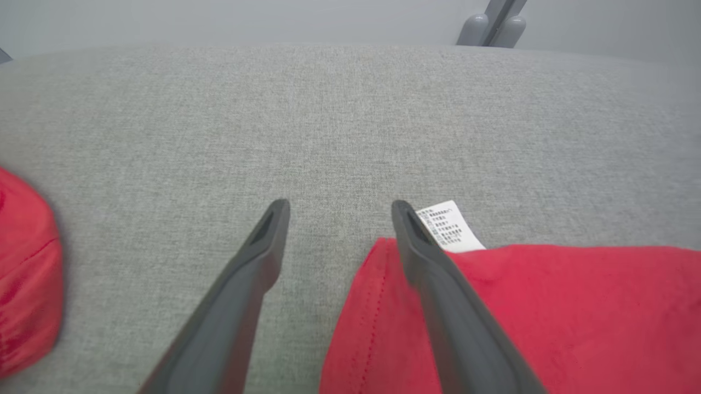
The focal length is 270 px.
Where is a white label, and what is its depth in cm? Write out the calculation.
Location: (444, 226)
Opposite edges: (433, 205), (464, 251)
Apparent size = sqrt((464 - 433)**2 + (251 - 205)**2) = 55 px
Real size ~ 2.8 cm
Distance from the camera = focal length * real size / apparent size = 270 * 2.8 / 55 = 13.7 cm
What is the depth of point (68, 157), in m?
0.162
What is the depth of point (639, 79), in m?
0.212
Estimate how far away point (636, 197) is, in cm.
14.9
